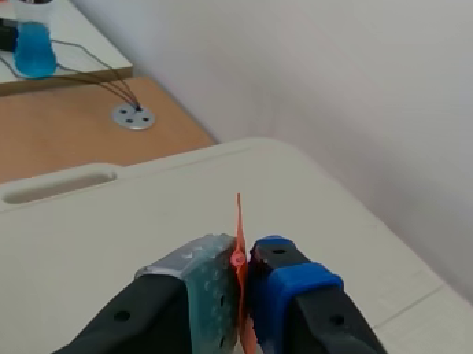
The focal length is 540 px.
In the real world, how long is the blue liquid at pixel (34, 55)? Answer: I'd put the blue liquid at pixel (34, 55) at 9.0 centimetres.
How wide does the blue liquid at pixel (34, 55) measure? Answer: 6.0 centimetres
Checking: how far is the blue liquid at pixel (34, 55) from my camera right now? Answer: The camera is 91.7 centimetres from the blue liquid at pixel (34, 55).
